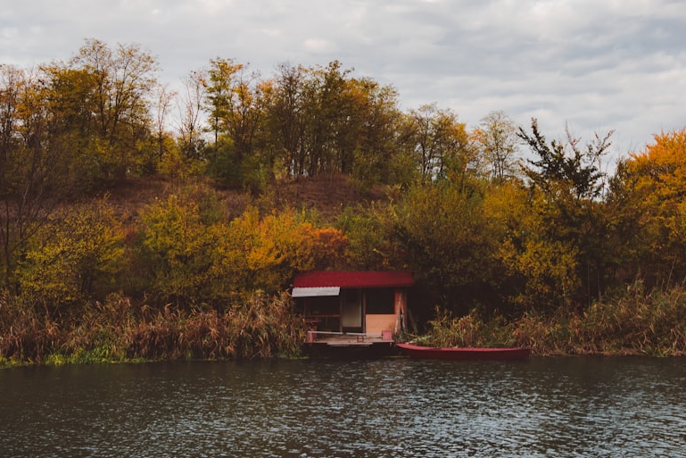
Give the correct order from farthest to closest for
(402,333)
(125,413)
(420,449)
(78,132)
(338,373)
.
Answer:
(78,132) → (402,333) → (338,373) → (125,413) → (420,449)

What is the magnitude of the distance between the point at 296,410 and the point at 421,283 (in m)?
23.2

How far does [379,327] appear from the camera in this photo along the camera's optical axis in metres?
49.5

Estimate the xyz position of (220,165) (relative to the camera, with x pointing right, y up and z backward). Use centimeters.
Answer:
(-1319, 684, -7764)

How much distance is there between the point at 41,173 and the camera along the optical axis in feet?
166

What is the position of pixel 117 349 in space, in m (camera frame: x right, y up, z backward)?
(-13.66, -7.28, -43.93)

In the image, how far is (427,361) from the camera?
138 ft

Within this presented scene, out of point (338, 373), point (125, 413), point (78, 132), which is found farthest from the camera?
point (78, 132)

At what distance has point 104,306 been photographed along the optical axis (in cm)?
4636

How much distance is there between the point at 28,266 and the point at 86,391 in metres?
16.7

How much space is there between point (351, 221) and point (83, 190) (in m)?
31.5

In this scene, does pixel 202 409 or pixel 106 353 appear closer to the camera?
pixel 202 409

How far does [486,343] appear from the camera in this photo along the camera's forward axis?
147 feet

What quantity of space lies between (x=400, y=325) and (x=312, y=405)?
64.1 ft

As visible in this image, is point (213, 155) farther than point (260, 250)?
Yes

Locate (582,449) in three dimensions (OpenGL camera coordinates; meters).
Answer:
(7.41, -6.82, -22.58)

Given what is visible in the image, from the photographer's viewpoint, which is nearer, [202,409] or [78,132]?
[202,409]

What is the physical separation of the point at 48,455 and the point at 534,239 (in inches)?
1362

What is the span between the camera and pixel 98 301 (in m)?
47.4

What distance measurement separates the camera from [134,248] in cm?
5099

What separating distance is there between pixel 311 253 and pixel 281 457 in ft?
101

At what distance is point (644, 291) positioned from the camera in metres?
48.4

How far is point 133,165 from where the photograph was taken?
79.3m
